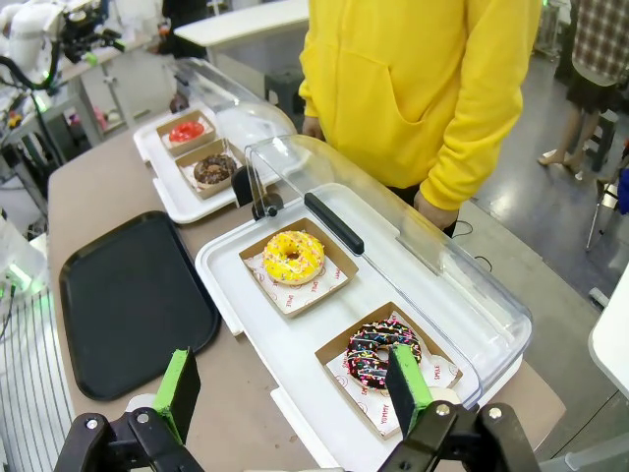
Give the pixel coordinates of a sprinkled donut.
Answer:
[382,352]

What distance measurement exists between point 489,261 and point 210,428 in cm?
154.0

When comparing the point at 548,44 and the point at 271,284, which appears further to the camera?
the point at 548,44

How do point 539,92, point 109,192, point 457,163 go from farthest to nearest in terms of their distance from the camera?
point 539,92
point 109,192
point 457,163

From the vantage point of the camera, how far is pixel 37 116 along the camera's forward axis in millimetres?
1022

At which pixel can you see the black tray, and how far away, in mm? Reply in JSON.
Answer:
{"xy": [133, 300], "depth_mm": 544}

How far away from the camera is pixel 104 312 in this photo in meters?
0.531

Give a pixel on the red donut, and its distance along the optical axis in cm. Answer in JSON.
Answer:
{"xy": [185, 131], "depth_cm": 82.8}

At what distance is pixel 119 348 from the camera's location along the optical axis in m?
0.484

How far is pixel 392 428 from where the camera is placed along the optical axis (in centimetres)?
38.0

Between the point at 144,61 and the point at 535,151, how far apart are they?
3.145 metres

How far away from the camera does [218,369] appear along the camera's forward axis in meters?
0.458

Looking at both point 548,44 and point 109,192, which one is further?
point 548,44

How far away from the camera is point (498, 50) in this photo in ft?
1.290

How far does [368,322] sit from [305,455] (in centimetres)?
19.0

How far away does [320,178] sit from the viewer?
418 millimetres

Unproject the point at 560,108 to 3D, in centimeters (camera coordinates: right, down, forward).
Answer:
(227.2, -124.2, 258.2)

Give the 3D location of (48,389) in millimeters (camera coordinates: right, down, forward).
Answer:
(-502, 277, 497)

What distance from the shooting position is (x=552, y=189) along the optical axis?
190.7 cm

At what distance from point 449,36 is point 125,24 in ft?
8.824
